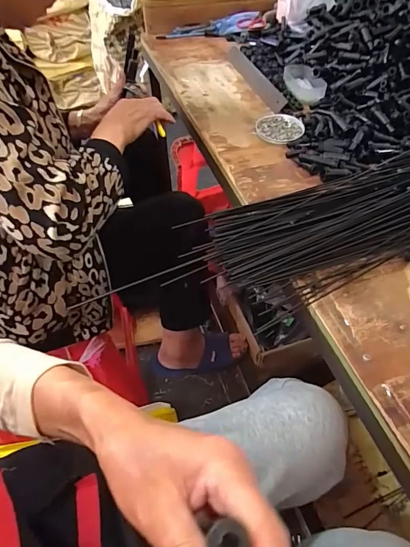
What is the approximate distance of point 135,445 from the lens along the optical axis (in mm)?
233

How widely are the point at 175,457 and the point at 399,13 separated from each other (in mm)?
930

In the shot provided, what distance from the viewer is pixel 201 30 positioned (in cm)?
103.3

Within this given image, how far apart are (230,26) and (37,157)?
2.679 ft

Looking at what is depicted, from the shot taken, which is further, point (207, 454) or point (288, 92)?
point (288, 92)

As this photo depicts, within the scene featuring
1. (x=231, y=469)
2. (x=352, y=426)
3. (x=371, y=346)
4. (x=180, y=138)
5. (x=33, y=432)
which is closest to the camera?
(x=231, y=469)

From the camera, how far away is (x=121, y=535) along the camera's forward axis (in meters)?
0.39

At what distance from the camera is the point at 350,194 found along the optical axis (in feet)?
1.78

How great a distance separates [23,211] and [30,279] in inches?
7.30

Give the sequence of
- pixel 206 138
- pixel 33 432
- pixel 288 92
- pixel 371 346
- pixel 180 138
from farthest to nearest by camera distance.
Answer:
pixel 180 138
pixel 288 92
pixel 206 138
pixel 371 346
pixel 33 432

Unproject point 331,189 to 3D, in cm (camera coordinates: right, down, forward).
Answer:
(20.0, -13.1, 56.9)

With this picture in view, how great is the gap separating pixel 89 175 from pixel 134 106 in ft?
0.71

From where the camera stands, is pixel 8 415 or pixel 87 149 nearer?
pixel 8 415

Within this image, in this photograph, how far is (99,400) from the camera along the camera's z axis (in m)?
0.27

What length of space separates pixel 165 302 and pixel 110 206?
0.76m

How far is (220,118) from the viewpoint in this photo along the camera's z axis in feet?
2.48

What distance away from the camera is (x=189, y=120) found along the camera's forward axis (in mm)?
756

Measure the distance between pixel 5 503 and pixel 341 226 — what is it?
17.42 inches

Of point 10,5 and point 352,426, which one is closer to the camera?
point 10,5

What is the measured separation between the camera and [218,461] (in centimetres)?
20.7

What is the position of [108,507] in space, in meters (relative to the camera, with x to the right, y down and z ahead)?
(-0.092, 0.233, 0.405)

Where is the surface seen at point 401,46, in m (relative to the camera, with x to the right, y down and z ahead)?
(0.405, -0.465, 0.721)

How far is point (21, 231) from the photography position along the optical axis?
47.8 centimetres
